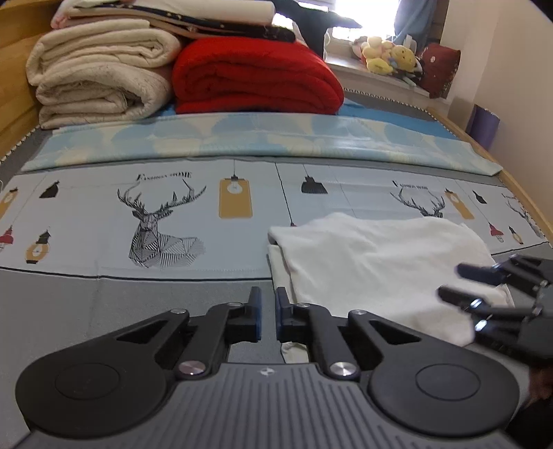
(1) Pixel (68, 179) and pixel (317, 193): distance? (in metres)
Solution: 0.569 m
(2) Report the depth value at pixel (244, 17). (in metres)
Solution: 0.635 m
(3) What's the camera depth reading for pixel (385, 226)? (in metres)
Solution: 0.436 m
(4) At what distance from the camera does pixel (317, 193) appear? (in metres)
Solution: 0.498 m
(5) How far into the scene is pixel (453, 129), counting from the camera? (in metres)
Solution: 1.067 m
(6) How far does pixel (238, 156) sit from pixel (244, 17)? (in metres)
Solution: 0.549 m
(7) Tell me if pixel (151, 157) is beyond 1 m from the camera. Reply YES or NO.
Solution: NO
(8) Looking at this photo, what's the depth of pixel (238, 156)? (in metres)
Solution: 0.572 m
